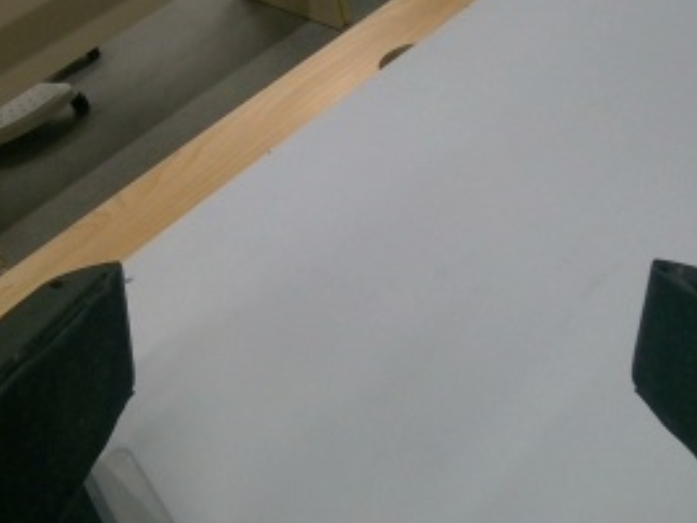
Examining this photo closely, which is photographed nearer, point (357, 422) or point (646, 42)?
point (357, 422)

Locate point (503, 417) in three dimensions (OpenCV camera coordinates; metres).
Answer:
(0.063, 0.064, 0.237)

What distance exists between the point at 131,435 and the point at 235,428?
0.054 m

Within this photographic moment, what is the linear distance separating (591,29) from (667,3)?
52 mm

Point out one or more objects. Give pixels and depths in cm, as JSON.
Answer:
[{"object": "wooden strip", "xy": [266, 123], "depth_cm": 43.4}]

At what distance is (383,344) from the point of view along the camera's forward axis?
0.270 metres

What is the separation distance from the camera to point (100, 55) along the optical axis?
6.290 ft

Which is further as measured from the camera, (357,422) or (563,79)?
(563,79)

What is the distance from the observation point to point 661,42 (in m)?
0.359

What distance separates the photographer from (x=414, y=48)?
1.363ft

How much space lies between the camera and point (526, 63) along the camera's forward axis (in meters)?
0.376

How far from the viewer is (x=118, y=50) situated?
1916 millimetres

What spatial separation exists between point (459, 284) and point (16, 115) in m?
1.663

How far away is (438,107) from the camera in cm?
36.8

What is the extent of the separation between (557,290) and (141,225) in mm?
276

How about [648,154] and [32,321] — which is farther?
[648,154]

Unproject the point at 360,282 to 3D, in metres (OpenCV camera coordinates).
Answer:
(0.006, 0.011, 0.296)

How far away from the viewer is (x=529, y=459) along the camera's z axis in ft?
0.738
